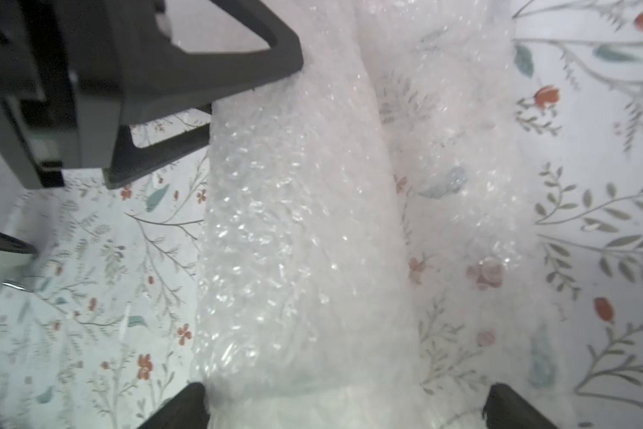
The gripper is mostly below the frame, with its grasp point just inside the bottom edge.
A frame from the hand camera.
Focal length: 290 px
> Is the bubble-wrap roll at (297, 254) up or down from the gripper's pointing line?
Up.
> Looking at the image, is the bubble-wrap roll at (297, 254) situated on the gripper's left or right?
Left.
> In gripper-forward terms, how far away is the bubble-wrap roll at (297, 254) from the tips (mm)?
26 mm.
